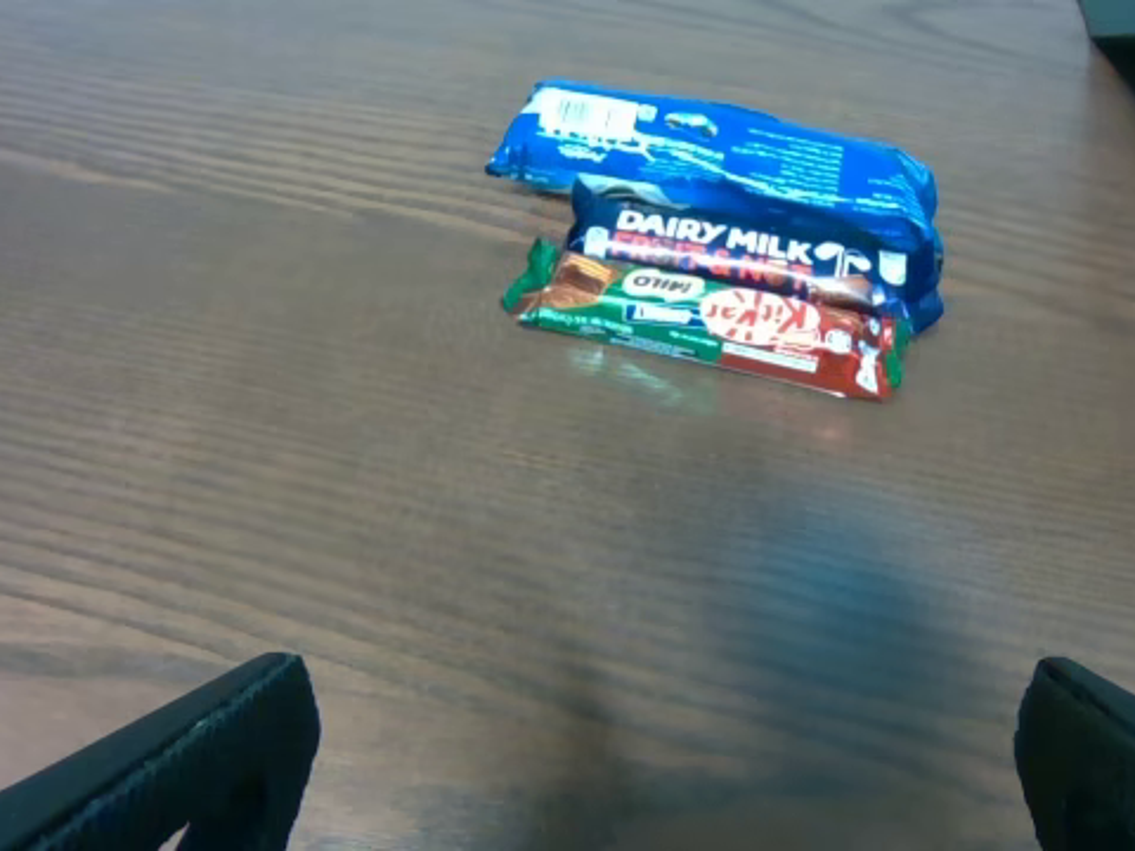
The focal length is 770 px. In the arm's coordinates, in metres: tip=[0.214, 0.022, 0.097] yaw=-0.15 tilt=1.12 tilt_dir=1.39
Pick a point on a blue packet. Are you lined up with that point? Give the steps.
Blue packet: at (684, 145)
Spot straight below the gripper: (628, 850)
Error right in the image ≈ 0.014 m
Error up in the image ≈ 0.229 m
Image right, in the arm's axes = (cos(yaw), sin(yaw)) = (cos(-0.15), sin(-0.15)) = (0.989, -0.149)
Image up, in the arm's axes = (-sin(yaw), cos(yaw)) = (0.149, 0.989)
Move = error right × image right + error up × image up = 0.014 × (0.989, -0.149) + 0.229 × (0.149, 0.989) = (0.048, 0.224) m
New position = tip + move = (0.214, 0.022) + (0.048, 0.224) = (0.262, 0.246) m
Length of the move = √(0.048² + 0.224²) = 0.229 m
Lined up (within 0.02 m)? 0.229 ≥ 0.02, so no
